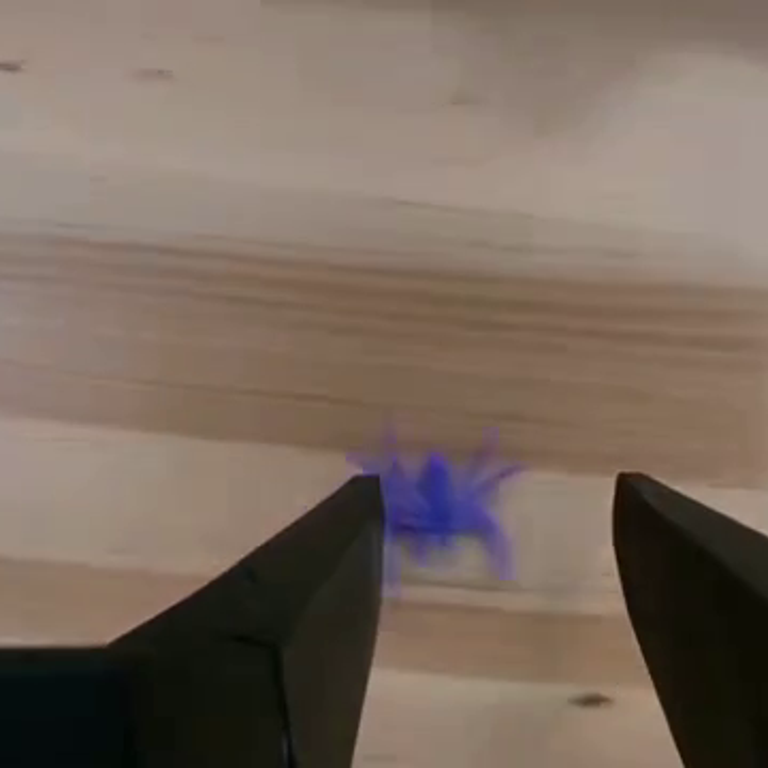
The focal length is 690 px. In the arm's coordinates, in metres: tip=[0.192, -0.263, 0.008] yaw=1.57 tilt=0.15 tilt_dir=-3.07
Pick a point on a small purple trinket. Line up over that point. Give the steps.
Small purple trinket: pixel (436, 496)
Going straight down, the gripper lands at: (504, 467)
Gap right in the image ≈ -0.013 m
Gap up in the image ≈ -0.005 m
Image right, in the arm's axes = (cos(yaw), sin(yaw)) = (cos(1.57), sin(1.57)) = (0.001, 1.000)
Image up, in the arm's axes = (-sin(yaw), cos(yaw)) = (-1.000, 0.001)
Move = gap right * image right + gap up * image up = -0.013 * (0.001, 1.000) + (-0.005) * (-1.000, 0.001) = (0.005, -0.013) m
Target = tip + move = (0.192, -0.263) + (0.005, -0.013) = (0.197, -0.276) m
Length of the move = sqrt(0.005^2 + (-0.013)^2) = 0.014 m
Lined up before the move (within 0.02 m)? 0.014 < 0.02, so yes
